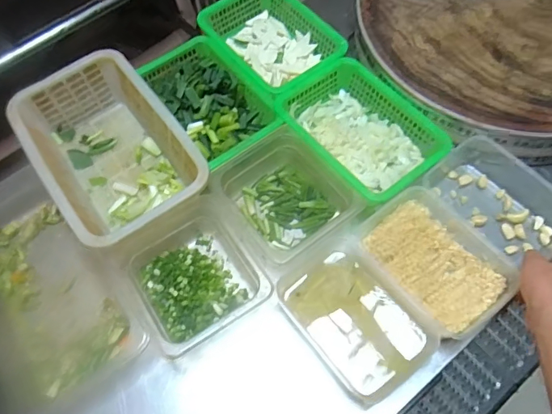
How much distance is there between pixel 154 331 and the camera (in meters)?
0.56

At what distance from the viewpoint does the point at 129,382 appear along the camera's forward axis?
21.52 inches

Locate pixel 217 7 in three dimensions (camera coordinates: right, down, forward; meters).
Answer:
(-0.095, -0.325, 0.751)

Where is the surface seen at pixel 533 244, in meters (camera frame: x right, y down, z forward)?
(0.343, 0.050, 0.621)

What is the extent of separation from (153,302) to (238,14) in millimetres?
505

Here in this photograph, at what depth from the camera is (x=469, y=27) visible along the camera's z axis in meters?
0.69

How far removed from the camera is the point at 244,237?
0.58 m

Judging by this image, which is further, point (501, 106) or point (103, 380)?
point (501, 106)

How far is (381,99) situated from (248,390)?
445 millimetres

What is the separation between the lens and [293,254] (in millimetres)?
577

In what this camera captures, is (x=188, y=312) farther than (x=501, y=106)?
No

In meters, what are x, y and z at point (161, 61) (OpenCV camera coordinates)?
(-0.177, -0.225, 0.704)

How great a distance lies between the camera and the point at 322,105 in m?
0.72

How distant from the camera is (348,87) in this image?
70.7 centimetres

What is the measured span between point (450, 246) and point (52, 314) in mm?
529

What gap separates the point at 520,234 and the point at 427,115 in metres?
0.20

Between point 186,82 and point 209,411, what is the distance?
451mm

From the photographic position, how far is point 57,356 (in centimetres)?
56.5

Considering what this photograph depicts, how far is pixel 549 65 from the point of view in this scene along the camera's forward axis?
660mm

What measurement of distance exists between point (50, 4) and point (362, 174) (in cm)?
77.6
